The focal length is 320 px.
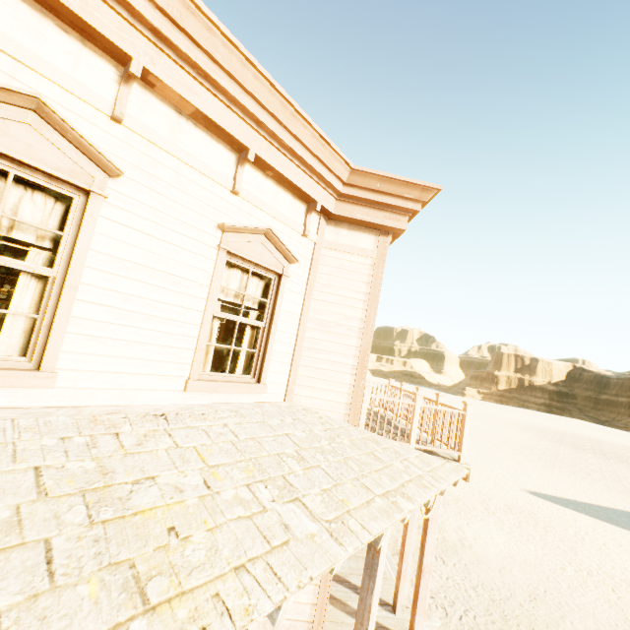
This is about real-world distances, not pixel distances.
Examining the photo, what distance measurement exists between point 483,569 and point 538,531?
15.9 ft

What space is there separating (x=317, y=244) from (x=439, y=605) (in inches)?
318

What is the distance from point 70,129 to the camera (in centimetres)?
271

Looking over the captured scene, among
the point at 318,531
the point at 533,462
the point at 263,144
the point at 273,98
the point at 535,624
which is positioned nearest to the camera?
the point at 318,531

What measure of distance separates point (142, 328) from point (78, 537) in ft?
6.52

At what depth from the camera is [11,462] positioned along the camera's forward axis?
7.00 ft

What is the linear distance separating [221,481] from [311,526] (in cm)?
85

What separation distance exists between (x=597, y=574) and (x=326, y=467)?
11.5 m

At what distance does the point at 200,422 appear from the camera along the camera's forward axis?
3.52 meters

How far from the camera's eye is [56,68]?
2.68 m

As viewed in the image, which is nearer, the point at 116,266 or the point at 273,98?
the point at 116,266

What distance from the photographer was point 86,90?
284cm

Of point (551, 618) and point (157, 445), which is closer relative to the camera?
point (157, 445)

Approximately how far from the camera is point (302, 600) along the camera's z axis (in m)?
4.93

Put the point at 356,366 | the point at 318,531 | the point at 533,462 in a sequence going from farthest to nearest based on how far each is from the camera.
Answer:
the point at 533,462
the point at 356,366
the point at 318,531

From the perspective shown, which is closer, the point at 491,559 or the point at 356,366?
the point at 356,366

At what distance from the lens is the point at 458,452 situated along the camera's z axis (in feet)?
18.0

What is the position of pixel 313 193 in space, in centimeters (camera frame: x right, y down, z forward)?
(-2, -192, 496)

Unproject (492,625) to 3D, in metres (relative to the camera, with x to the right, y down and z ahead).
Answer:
(3.68, 6.44, 6.53)

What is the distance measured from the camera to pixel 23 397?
2.68 m

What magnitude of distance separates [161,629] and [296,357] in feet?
12.4

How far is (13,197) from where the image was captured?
275cm

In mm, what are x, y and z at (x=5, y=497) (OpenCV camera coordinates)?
(-1856, 1095, 1889)
